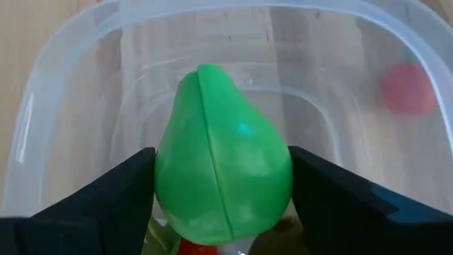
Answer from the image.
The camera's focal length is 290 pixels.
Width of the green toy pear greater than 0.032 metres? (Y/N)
Y
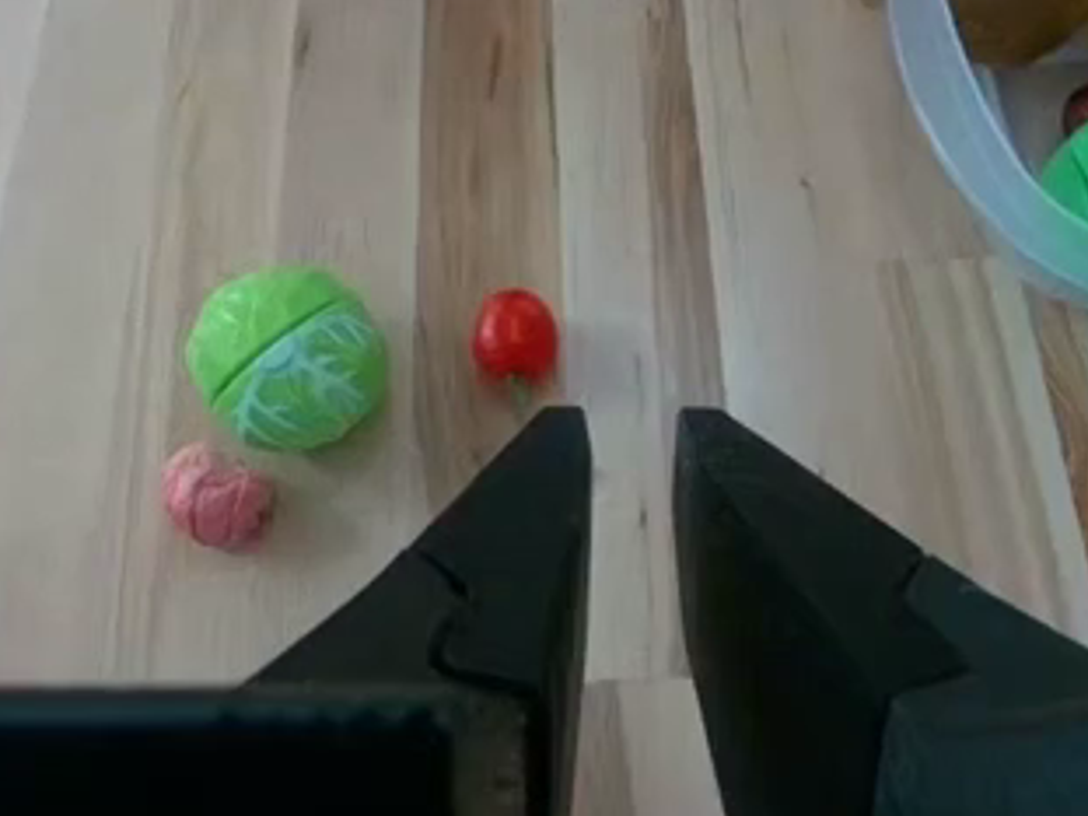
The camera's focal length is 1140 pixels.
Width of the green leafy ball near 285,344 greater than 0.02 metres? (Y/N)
Y
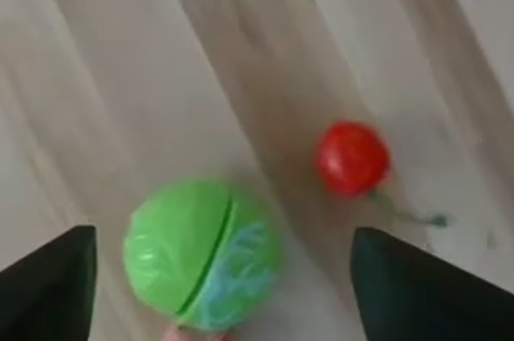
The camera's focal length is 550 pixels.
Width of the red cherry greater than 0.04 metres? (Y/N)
N
